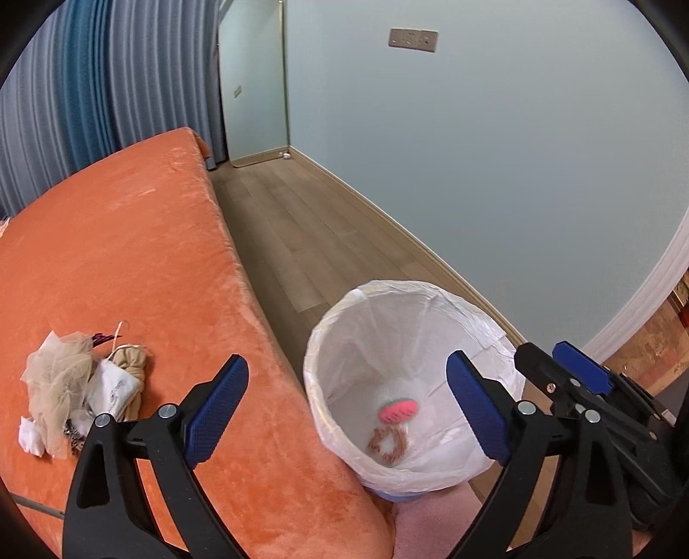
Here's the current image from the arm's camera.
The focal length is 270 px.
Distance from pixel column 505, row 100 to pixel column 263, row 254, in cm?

about 110.1 cm

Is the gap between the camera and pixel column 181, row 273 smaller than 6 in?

no

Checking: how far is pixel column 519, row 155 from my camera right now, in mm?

about 615 mm

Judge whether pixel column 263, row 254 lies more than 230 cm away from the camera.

no

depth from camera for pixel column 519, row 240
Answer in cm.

about 73.6 cm

